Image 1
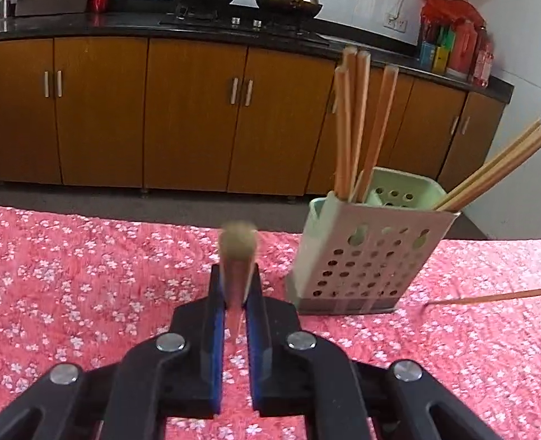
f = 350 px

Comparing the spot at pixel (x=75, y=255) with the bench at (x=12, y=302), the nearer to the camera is the bench at (x=12, y=302).
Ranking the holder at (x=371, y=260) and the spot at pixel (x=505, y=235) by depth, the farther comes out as the spot at pixel (x=505, y=235).
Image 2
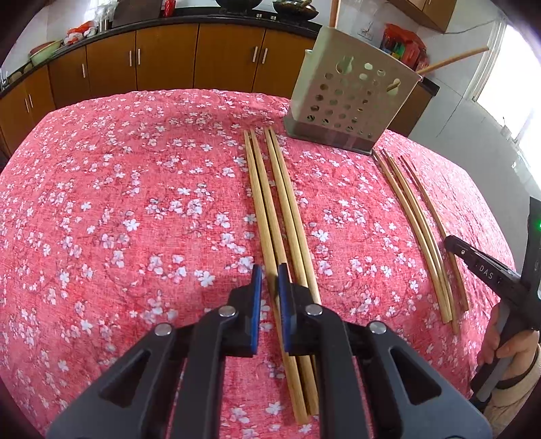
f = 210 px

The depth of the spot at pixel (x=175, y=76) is 3 ft.
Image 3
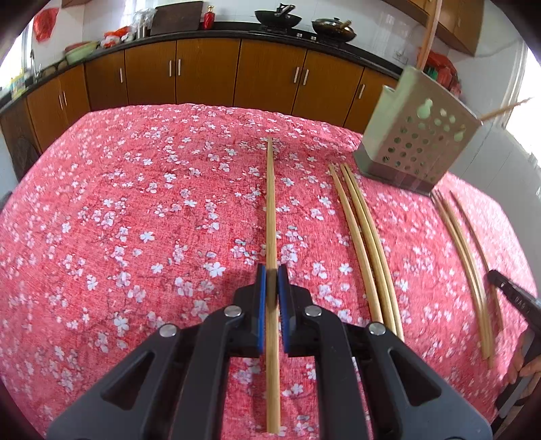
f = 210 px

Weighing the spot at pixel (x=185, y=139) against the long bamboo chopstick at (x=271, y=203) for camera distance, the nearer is the long bamboo chopstick at (x=271, y=203).
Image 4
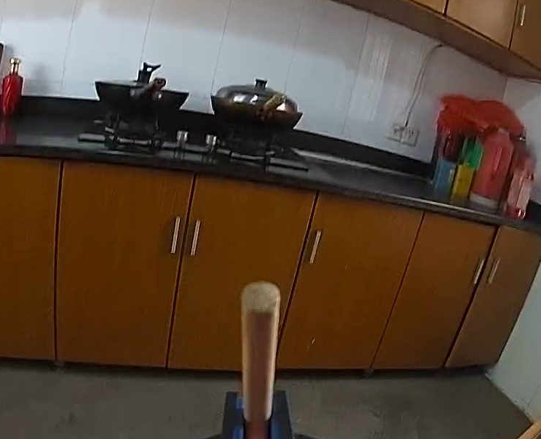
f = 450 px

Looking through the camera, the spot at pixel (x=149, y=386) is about 5 ft away.
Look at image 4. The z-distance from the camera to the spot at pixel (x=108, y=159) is 4 ft.
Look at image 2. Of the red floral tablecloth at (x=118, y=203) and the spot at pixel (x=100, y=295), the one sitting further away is the red floral tablecloth at (x=118, y=203).
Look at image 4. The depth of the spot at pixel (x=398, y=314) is 5 ft.
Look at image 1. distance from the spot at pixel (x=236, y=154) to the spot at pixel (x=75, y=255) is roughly 4 ft
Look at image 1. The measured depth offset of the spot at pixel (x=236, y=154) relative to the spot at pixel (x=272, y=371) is 5 ft.
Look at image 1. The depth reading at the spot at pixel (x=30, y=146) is 4 ft.
